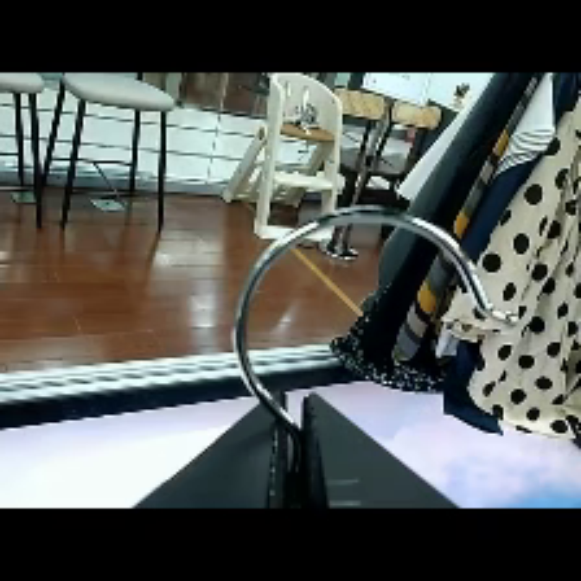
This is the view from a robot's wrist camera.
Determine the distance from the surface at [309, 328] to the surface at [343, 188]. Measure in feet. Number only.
4.0
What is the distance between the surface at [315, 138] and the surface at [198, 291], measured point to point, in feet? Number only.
3.8
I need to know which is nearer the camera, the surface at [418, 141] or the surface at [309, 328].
surface at [309, 328]
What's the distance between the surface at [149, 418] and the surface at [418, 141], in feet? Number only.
10.8
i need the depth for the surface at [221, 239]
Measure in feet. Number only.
10.0
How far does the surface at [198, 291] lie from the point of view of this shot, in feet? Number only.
8.4
